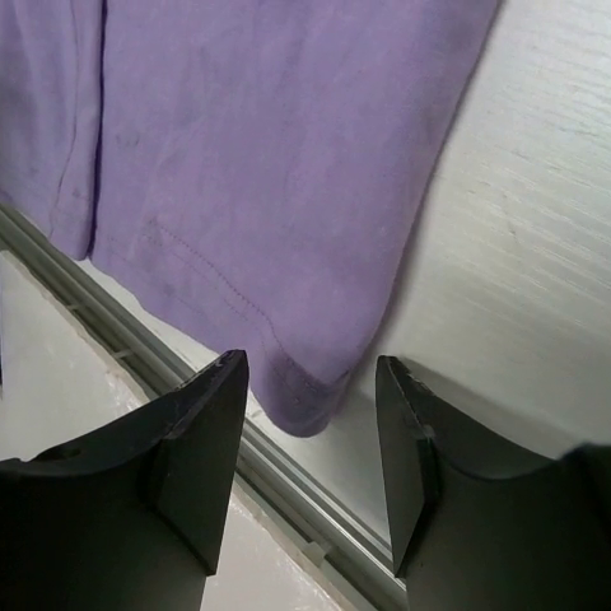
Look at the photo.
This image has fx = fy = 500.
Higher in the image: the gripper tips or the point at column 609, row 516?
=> the gripper tips
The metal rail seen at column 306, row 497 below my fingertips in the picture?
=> yes
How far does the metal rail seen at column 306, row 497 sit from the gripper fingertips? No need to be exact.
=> 8 cm
